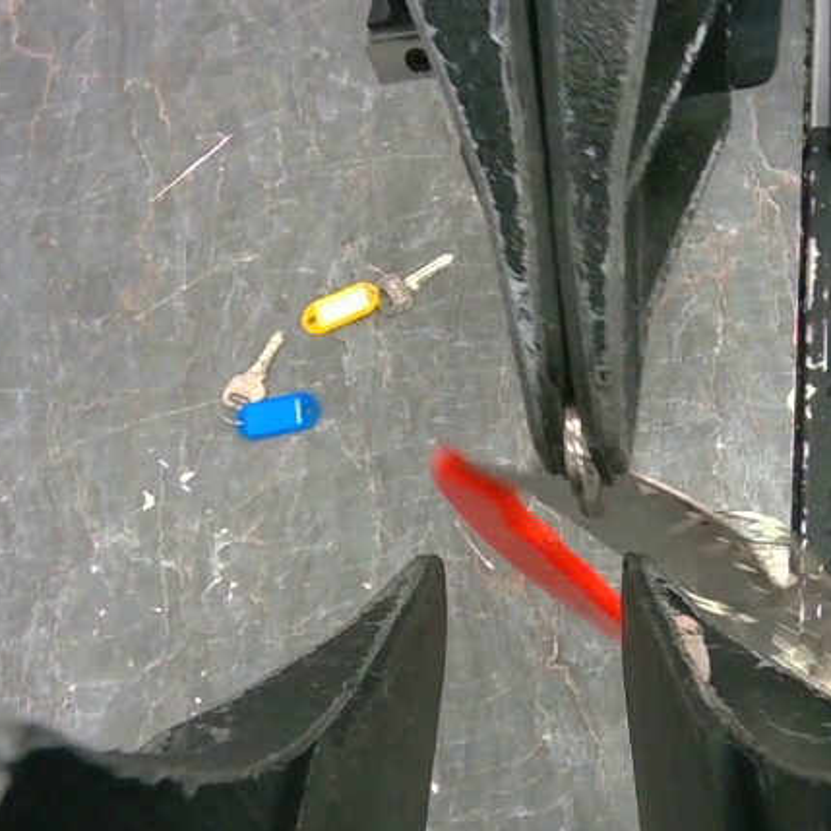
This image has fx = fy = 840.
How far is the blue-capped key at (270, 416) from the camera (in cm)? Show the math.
True span ≈ 4.6 cm
Endpoints: (239, 422), (319, 409)
Apparent span = √((319 - 239)² + (422 - 409)²) = 81 px
Depth = focal length × true span / apparent span = 840 × 4.6 / 81 = 47.7 cm
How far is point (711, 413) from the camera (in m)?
0.44
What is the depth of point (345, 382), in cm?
47.7
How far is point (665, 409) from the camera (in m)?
0.45
